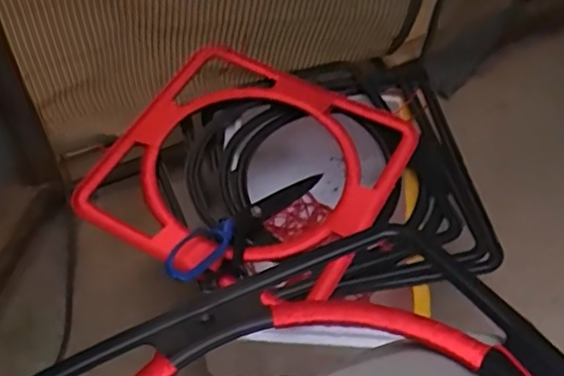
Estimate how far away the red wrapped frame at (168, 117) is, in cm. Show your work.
Edge pixels: (126, 130), (371, 226)
Actual size ~ 33.5 cm
Apparent size = sqrt((371 - 126)**2 + (226 - 130)**2) = 263 px
Focal length ~ 620 px
Depth = focal length * actual size / apparent size = 620 * 33.5 / 263 = 79.0 cm
